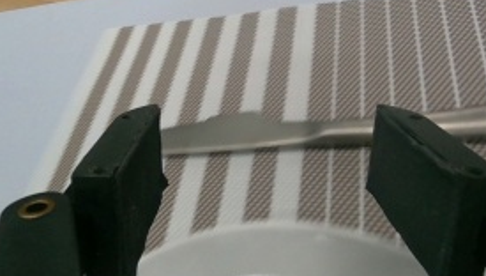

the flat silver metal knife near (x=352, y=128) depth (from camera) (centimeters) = 17.0
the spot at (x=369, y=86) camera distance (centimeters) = 18.1
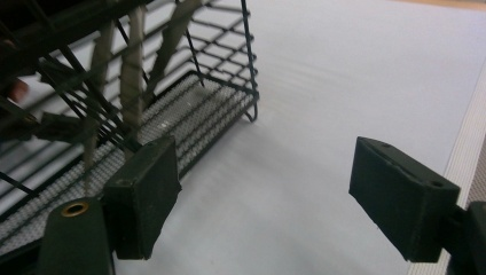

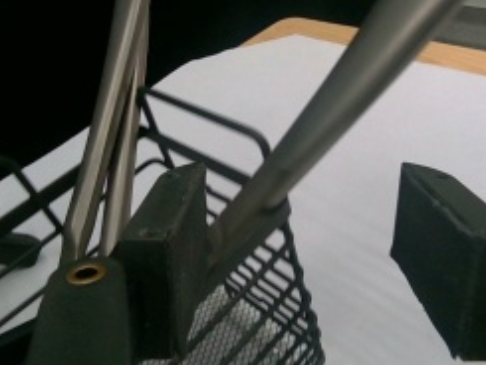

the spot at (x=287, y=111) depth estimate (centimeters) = 39.2
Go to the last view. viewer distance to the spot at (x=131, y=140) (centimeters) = 16.6
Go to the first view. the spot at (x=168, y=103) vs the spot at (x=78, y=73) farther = spot at (x=78, y=73)
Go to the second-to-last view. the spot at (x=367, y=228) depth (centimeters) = 15.1
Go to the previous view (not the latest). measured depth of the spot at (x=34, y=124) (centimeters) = 19.3
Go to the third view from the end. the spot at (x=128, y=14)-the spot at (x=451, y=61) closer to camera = spot at (x=451, y=61)
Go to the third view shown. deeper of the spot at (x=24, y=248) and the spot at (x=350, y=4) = spot at (x=350, y=4)
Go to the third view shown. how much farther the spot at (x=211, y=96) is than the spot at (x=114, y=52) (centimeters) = 28.3
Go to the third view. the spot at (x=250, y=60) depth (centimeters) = 48.3
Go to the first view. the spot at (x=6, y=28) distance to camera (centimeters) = 32.1
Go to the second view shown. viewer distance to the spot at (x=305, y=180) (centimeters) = 17.8
